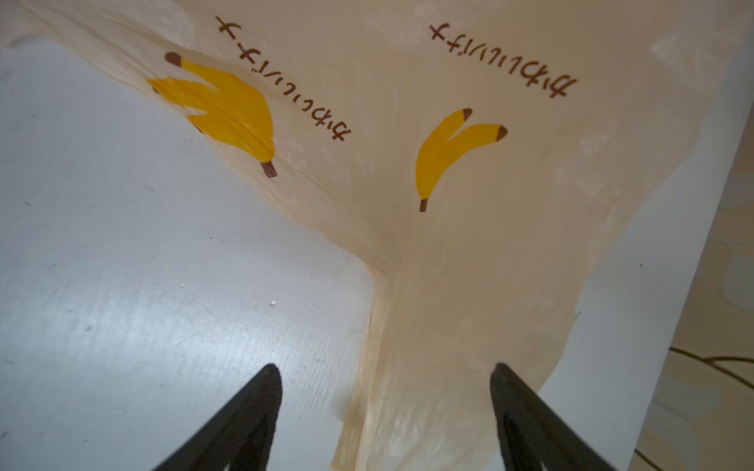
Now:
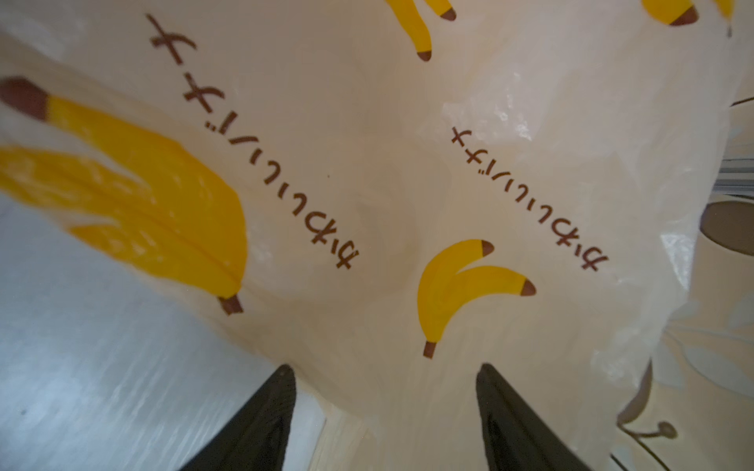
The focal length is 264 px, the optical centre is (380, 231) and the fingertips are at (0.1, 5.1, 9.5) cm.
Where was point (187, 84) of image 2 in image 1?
[240, 49]
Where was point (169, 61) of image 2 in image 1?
[228, 38]
